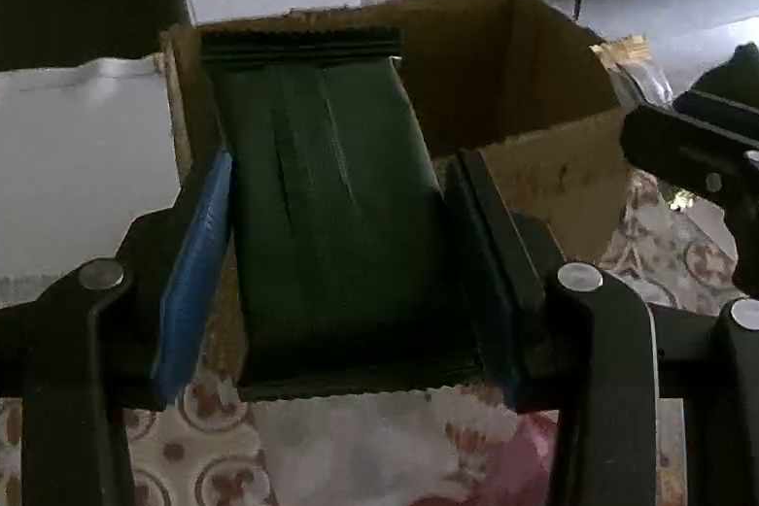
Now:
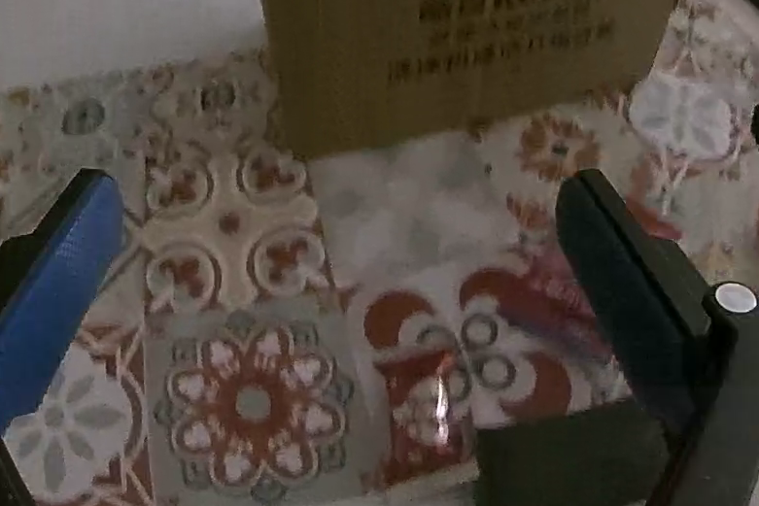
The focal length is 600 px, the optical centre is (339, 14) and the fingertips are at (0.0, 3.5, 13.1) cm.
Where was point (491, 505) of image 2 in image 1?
out of view
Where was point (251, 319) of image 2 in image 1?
out of view
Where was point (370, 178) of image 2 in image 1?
[311, 407]
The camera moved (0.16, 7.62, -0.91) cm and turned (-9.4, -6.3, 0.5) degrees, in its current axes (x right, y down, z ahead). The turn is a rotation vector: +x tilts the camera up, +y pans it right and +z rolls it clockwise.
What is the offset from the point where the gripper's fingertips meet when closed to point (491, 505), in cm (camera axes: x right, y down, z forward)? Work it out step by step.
Match in image 1: out of view, so can't triangulate
Estimated depth: about 15.5 cm
Right of the camera: about 5.4 cm
Down from the camera: about 17.6 cm
Offset = (right, down, depth) - fingertips = (5.4, 17.6, 15.5) - (0.0, 3.5, 13.1) = (5.4, 14.1, 2.4) cm
If I closed now, would that point be between the fingertips? no
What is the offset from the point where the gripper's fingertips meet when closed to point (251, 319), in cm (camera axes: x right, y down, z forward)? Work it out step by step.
Match in image 1: out of view, so can't triangulate
Estimated depth: about 24.3 cm
Right of the camera: about -4.0 cm
Down from the camera: about 13.7 cm
Offset = (right, down, depth) - fingertips = (-4.0, 13.7, 24.3) - (0.0, 3.5, 13.1) = (-4.0, 10.2, 11.2) cm
If I closed now, would that point be between the fingertips? no
